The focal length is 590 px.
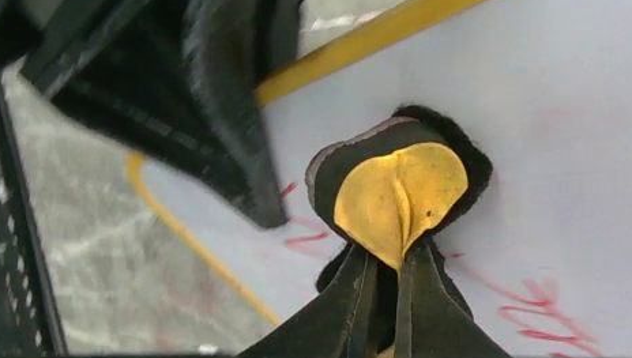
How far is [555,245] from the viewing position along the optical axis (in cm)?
14.1

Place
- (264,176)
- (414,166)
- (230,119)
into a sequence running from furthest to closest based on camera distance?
(264,176)
(230,119)
(414,166)

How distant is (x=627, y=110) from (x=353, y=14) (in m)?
0.253

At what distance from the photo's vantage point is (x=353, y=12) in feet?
1.119

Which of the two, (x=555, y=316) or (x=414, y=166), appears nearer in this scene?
(x=414, y=166)

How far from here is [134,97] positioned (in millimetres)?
175

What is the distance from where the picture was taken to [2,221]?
350 mm

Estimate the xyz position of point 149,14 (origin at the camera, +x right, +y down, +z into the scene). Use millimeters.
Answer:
(-35, -36, 136)

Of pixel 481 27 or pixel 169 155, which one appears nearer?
pixel 481 27

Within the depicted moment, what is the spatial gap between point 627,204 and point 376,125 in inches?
2.39

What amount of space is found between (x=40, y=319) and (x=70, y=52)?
0.254m

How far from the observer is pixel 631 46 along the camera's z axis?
0.312ft

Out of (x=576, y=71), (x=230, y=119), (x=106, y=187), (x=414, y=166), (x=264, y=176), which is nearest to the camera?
(x=576, y=71)

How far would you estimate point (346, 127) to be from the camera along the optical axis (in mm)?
156

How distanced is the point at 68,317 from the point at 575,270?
29.7 cm

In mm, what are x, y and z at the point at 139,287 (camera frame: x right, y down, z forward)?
(-97, 61, 353)

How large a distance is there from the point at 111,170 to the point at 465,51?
27.2cm

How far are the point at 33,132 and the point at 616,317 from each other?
0.313m

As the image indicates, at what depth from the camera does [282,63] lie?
164mm

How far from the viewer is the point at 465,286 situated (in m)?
0.172

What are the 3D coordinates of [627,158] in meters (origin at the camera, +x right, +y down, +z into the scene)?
(0.063, -0.004, 0.112)

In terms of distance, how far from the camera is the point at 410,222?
129mm
